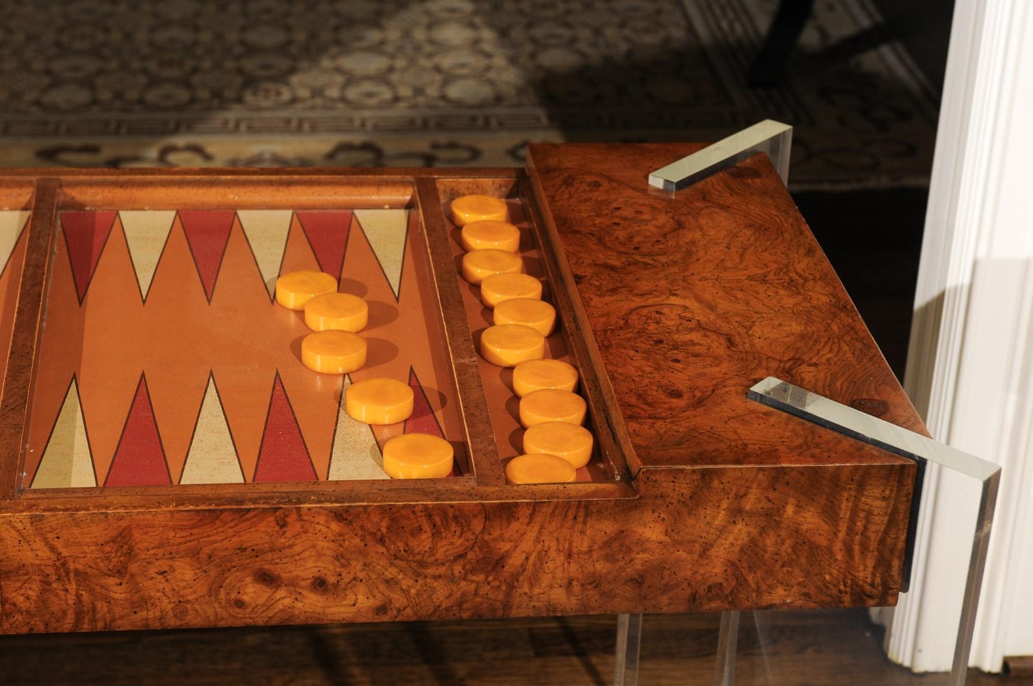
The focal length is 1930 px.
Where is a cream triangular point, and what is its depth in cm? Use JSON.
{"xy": [212, 446], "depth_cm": 113.9}
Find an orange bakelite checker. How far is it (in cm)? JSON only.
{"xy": [540, 469], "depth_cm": 110.6}
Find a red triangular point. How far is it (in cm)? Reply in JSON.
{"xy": [139, 446], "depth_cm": 113.2}
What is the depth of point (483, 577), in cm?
108.5
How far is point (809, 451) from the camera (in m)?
1.08
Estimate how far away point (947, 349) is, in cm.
147.7
